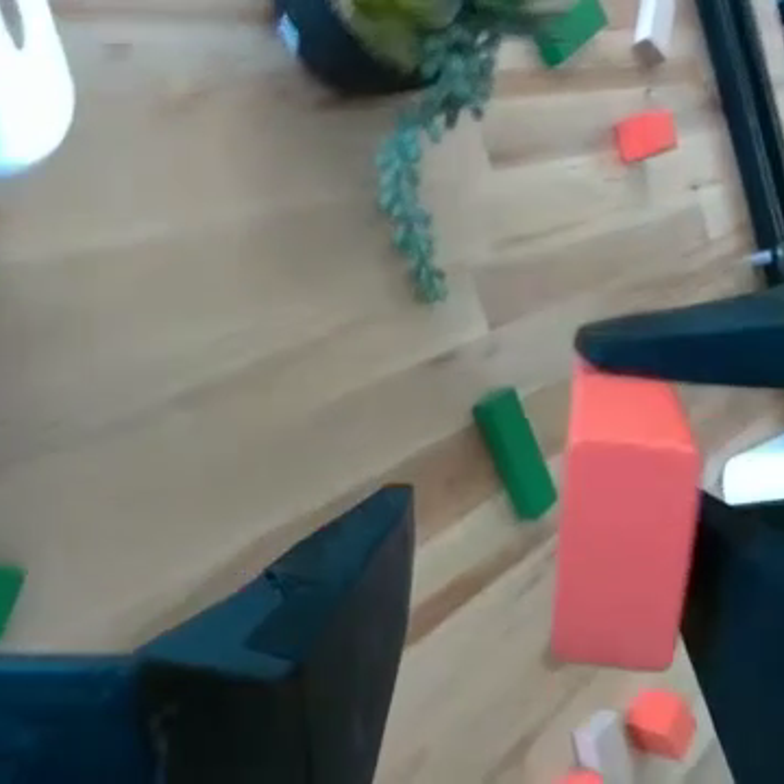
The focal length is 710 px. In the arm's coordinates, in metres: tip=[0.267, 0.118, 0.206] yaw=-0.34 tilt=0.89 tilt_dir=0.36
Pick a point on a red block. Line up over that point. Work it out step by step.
Red block: at (628, 493)
Going straight down, the gripper lands at: (119, 522)
Offset right in the picture ≈ -0.016 m (as if seen from straight overhead; perspective puts the point's pixel right of the landing spot)
Offset up in the picture ≈ 0.003 m
Picture right, in the arm's axes = (cos(yaw), sin(yaw)) = (cos(-0.34), sin(-0.34)) = (0.943, -0.333)
Picture up, in the arm's axes = (-sin(yaw), cos(yaw)) = (0.333, 0.943)
Move = offset right × picture right + offset up × picture up = -0.016 × (0.943, -0.333) + 0.003 × (0.333, 0.943) = (-0.014, 0.008) m
Goal = tip + move = (0.267, 0.118) + (-0.014, 0.008) = (0.253, 0.126) m
Length of the move = √((-0.014)² + 0.008²) = 0.016 m
Lined up already (within 0.02 m)? 0.016 < 0.02, so yes
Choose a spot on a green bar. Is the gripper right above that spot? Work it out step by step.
Green bar: at (504, 423)
Going straight down, the gripper lands at: (119, 522)
Offset right in the picture ≈ 0.195 m
Offset up in the picture ≈ 0.055 m
Picture right, in the arm's axes = (cos(yaw), sin(yaw)) = (cos(-0.34), sin(-0.34)) = (0.943, -0.333)
Picture up, in the arm's axes = (-sin(yaw), cos(yaw)) = (0.333, 0.943)
Move = offset right × picture right + offset up × picture up = 0.195 × (0.943, -0.333) + 0.055 × (0.333, 0.943) = (0.202, -0.013) m
Goal = tip + move = (0.267, 0.118) + (0.202, -0.013) = (0.469, 0.105) m
Length of the move = √(0.202² + (-0.013)²) = 0.202 m
Lined up (within 0.02 m)? 0.202 ≥ 0.02, so no
